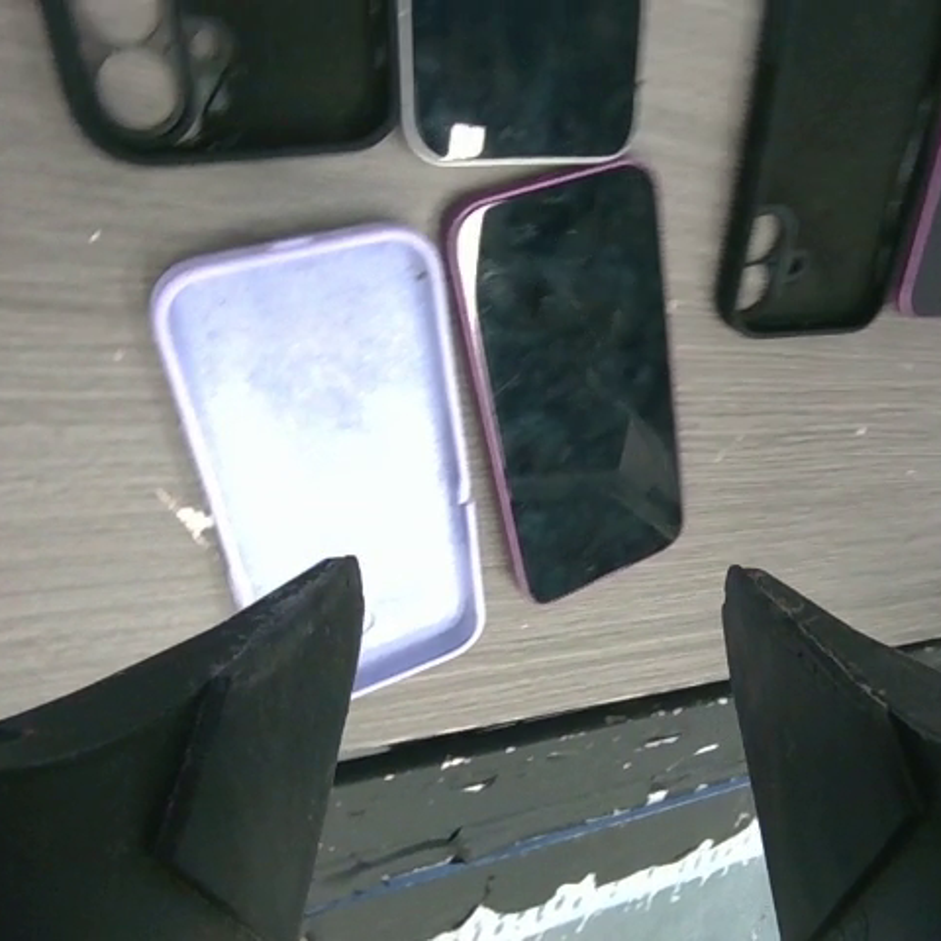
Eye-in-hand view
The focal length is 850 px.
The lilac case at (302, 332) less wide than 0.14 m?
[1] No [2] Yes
2

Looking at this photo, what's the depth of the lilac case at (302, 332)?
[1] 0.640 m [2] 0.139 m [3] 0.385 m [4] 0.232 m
4

